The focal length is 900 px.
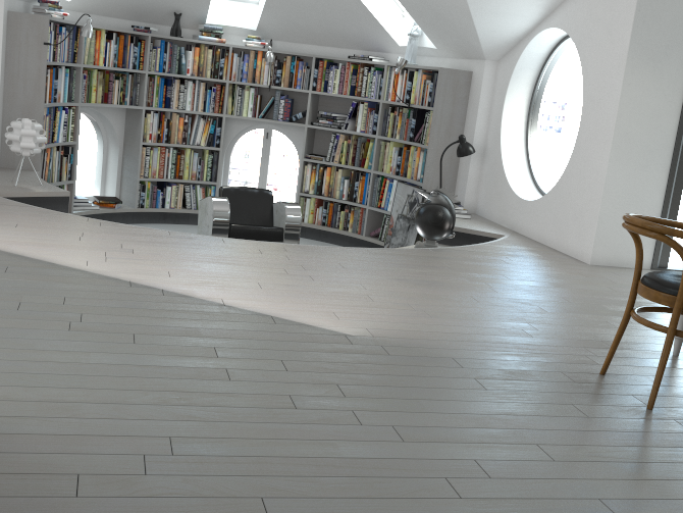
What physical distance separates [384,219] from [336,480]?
720 cm

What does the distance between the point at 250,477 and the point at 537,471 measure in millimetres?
926

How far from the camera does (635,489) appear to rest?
281 cm

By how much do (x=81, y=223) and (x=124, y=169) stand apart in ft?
13.8

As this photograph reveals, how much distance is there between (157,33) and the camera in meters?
9.95

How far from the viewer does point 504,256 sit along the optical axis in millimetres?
6686

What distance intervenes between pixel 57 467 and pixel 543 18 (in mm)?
6422

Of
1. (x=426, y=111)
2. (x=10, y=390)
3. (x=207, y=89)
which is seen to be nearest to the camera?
(x=10, y=390)

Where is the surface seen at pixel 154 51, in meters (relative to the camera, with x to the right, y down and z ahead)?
(-2.01, -2.20, 9.66)

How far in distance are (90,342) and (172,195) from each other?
6732 mm

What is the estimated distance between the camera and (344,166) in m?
10.0

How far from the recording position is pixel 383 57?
10.0m

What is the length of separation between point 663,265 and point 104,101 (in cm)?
573

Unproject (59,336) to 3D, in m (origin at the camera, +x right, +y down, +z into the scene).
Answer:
(-1.12, 0.32, 3.57)

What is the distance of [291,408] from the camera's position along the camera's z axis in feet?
10.2

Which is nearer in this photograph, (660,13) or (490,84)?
(660,13)

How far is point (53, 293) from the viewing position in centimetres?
418

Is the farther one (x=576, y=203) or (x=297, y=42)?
(x=297, y=42)

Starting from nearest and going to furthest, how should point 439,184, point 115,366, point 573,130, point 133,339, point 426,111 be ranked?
1. point 115,366
2. point 133,339
3. point 439,184
4. point 426,111
5. point 573,130

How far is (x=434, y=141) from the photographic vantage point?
8943 mm

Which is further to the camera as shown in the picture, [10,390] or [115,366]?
[115,366]

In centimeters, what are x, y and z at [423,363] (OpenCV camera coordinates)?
(35, 45, 382)

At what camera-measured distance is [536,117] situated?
2183 cm
